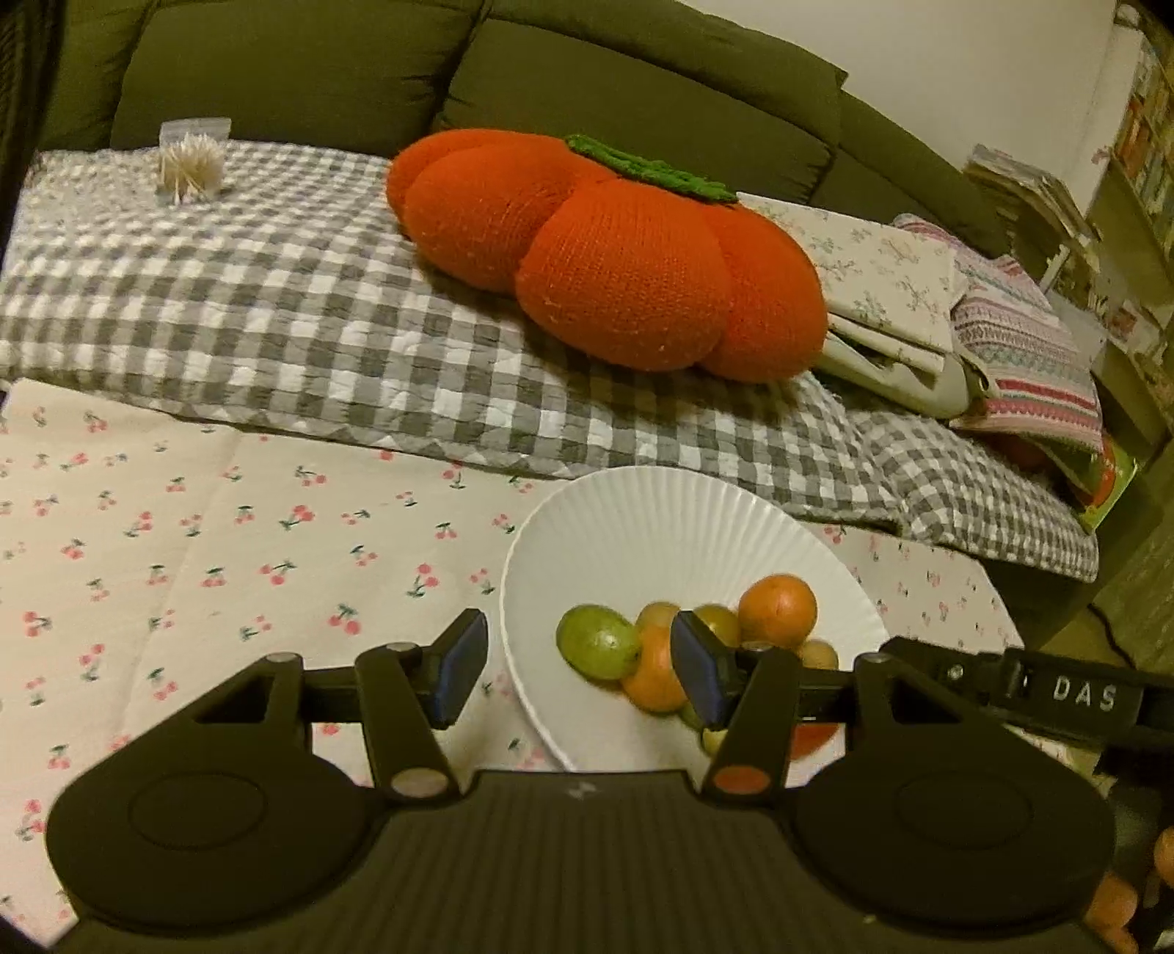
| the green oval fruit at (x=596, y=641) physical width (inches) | 1.3 |
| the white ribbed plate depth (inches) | 11.0 |
